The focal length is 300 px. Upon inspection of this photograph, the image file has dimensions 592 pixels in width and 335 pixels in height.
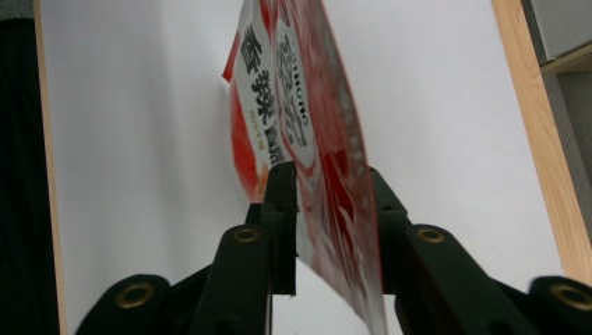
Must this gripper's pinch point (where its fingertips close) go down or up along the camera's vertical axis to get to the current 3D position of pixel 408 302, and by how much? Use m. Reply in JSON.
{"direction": "down", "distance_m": 0.025}

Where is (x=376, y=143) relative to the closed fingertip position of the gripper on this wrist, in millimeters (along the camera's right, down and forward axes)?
(75, -31, 201)

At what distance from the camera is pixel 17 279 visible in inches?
9.36

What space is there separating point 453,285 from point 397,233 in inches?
0.85

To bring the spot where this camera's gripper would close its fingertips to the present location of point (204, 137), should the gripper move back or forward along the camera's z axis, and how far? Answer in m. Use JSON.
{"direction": "forward", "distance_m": 0.154}

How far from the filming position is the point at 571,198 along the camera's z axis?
0.405m

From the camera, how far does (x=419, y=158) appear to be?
0.325 m

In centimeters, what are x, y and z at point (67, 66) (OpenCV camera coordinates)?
(-18.6, -8.3, 24.6)

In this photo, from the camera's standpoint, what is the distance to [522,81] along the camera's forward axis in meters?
0.416

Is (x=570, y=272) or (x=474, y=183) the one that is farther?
(x=570, y=272)

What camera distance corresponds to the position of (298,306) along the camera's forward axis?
10.36 inches

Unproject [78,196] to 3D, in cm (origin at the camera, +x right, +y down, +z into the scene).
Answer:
(-16.7, 2.2, 23.2)

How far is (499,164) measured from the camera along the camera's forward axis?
1.163 ft

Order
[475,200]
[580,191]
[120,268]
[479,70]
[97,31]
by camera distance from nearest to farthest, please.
1. [120,268]
2. [97,31]
3. [475,200]
4. [479,70]
5. [580,191]

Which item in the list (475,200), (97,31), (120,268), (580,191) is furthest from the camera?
(580,191)

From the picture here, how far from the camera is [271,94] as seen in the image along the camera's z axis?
14.7 centimetres

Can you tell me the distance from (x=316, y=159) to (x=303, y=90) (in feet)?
0.074

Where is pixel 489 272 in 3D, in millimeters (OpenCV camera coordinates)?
(209, 114, 325)

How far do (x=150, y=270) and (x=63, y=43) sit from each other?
0.198 m

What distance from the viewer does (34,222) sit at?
24.3 centimetres

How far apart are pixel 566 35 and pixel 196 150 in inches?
59.45

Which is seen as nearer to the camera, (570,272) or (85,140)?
(85,140)

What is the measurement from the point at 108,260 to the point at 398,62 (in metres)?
0.339

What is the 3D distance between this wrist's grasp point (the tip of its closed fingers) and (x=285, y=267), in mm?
41

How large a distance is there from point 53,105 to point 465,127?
40.5 cm

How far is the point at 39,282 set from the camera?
23.7 centimetres

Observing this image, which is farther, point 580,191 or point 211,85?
point 580,191
